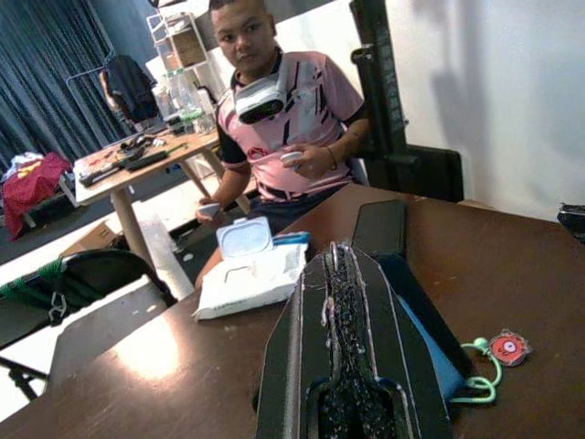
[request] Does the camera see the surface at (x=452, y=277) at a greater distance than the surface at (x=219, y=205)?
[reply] No.
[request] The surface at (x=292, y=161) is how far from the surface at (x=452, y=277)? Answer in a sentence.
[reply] The surface at (x=292, y=161) lies at a distance from the surface at (x=452, y=277) of about 57.8 centimetres.
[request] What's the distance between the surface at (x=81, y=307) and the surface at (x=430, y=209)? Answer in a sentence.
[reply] The surface at (x=430, y=209) lies at a distance from the surface at (x=81, y=307) of about 82.7 centimetres.
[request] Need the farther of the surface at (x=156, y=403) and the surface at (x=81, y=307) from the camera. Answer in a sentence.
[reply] Comparing the surface at (x=81, y=307) and the surface at (x=156, y=403), the more distant object is the surface at (x=81, y=307).
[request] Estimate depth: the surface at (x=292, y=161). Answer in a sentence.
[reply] Seen from the camera, the surface at (x=292, y=161) lies at a depth of 94.1 centimetres.
